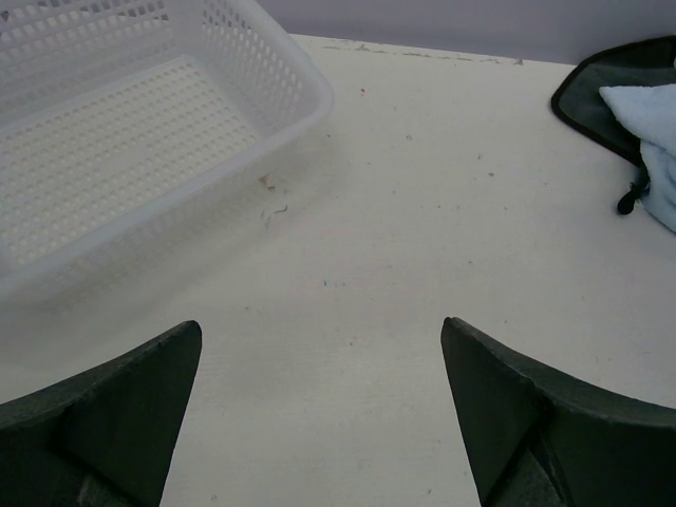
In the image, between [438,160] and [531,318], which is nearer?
[531,318]

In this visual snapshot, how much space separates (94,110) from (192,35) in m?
0.137

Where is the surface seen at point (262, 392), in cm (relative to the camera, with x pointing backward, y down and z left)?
(-35.3, 11.6, 7.1)

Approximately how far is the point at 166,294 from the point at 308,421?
0.562ft

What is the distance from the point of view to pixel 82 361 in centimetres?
34.0

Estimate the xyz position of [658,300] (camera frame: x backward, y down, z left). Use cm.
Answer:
(-45.8, 4.9, -35.3)

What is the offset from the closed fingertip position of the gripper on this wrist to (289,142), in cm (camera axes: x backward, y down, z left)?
(-19.2, -11.9, 3.7)

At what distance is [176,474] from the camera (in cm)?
31.8

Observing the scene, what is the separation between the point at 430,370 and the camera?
1.258 ft

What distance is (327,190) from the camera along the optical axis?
1.465 ft

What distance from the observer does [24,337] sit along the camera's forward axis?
0.340 m

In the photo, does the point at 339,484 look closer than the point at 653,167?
Yes

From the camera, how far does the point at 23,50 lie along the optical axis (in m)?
0.390

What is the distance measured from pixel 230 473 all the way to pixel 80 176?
1.025 feet

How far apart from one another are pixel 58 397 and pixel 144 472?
3.5 cm

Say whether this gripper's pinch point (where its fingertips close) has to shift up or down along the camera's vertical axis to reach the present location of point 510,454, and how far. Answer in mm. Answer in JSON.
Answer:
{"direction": "down", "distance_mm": 20}

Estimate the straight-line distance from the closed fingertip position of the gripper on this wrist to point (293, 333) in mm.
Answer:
237

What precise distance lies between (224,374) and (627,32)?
2.336 feet

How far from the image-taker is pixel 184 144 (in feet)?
1.430

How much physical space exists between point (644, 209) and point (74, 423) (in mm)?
616

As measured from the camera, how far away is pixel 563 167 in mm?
517

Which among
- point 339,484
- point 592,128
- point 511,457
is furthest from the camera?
point 592,128

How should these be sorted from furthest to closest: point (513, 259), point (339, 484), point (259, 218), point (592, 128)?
point (592, 128), point (513, 259), point (259, 218), point (339, 484)

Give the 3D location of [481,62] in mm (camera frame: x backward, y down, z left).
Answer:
(-573, -272, -191)

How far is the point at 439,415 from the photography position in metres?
0.368

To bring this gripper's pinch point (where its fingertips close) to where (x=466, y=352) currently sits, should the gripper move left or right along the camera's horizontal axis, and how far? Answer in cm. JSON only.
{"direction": "right", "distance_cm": 4.5}

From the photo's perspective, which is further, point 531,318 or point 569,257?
point 569,257
